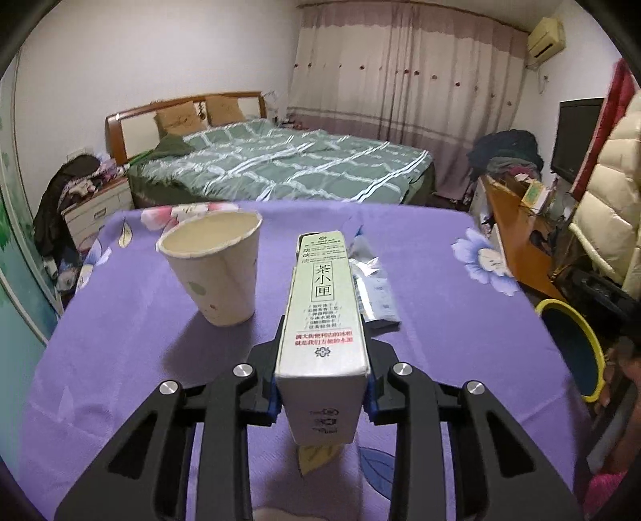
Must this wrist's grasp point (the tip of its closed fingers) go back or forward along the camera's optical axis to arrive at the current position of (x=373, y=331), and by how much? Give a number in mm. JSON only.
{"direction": "forward", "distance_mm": 80}

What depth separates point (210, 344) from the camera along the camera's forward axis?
18.8 cm

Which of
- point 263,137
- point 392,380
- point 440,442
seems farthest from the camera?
point 263,137

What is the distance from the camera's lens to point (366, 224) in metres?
0.34

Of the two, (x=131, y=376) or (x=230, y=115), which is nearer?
(x=131, y=376)

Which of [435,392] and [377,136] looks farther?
[377,136]

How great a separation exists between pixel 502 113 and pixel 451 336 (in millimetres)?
3149

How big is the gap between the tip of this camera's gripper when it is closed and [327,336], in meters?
0.04

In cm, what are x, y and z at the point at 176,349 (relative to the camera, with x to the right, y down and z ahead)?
(-12.2, 7.3, 17.8)

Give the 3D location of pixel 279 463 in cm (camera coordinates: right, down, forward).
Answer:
(-2.5, 12.8, 11.9)

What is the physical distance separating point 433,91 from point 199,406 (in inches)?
124.58

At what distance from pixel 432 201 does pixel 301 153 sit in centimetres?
174.5

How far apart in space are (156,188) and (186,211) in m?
1.21

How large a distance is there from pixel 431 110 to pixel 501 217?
2.03 meters

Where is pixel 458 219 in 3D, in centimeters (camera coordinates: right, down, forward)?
(24.2, -7.7, 37.1)

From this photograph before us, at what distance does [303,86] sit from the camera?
2754mm

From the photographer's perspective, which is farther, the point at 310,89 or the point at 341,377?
the point at 310,89

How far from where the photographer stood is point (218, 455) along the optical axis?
0.134 feet

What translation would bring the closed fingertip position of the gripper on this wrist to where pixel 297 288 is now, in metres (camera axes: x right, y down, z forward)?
(-0.009, -0.024, -0.017)

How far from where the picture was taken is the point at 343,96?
262.0cm

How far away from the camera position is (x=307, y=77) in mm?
2662

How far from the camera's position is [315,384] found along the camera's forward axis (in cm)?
7.3

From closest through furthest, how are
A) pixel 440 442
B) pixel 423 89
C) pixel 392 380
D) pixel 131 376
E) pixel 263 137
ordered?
pixel 440 442 < pixel 392 380 < pixel 131 376 < pixel 263 137 < pixel 423 89

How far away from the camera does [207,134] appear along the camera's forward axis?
5.750 feet

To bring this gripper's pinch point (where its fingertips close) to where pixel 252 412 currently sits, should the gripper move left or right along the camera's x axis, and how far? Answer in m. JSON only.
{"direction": "left", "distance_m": 0.019}

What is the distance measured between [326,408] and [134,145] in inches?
92.34

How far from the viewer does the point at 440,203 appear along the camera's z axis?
2500 millimetres
